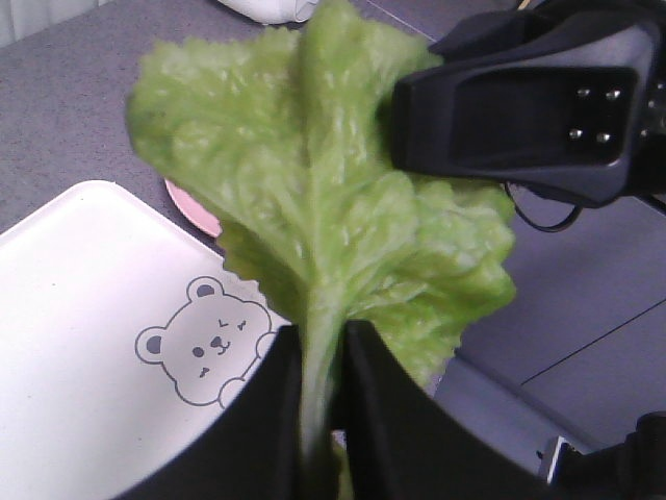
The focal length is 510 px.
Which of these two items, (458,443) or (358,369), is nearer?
(458,443)

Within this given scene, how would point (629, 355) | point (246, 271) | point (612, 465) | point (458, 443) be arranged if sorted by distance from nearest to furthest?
point (458, 443), point (246, 271), point (612, 465), point (629, 355)

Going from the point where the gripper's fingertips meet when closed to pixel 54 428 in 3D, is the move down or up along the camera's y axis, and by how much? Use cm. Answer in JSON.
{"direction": "down", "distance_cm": 12.6}

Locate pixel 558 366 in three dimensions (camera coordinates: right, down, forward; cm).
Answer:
(60.0, 35.4, 131.8)

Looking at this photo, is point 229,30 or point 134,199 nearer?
point 134,199

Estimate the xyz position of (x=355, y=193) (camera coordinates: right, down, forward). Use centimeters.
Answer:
(0.8, -0.8, 12.0)

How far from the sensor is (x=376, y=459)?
7.6 cm

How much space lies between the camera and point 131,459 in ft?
1.321

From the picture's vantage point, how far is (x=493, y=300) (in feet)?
0.422

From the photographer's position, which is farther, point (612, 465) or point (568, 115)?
point (612, 465)

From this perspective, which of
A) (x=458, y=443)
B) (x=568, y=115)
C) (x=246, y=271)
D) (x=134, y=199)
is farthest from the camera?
(x=134, y=199)

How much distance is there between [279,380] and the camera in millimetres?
89

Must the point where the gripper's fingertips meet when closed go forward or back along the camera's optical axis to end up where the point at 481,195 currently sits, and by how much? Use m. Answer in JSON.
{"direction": "forward", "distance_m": 0.018}

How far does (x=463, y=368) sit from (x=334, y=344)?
151.3cm

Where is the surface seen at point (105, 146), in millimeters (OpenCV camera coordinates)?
(-243, -91, 581)

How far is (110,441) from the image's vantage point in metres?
0.406

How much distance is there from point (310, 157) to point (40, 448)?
1.275 ft

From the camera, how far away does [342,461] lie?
0.332 feet

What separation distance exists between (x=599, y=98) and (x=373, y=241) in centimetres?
8.8

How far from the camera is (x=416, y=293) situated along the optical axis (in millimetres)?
122

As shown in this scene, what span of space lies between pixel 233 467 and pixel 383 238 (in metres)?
0.063

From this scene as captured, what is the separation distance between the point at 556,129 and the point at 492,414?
4.810 feet

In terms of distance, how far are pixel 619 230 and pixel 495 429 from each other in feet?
2.325

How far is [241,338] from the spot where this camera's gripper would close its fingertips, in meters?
0.383

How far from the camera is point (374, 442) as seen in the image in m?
0.077

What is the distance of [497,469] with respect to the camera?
2.51 inches

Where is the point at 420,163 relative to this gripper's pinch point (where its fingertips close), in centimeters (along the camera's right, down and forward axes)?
(2.4, -4.6, 0.7)
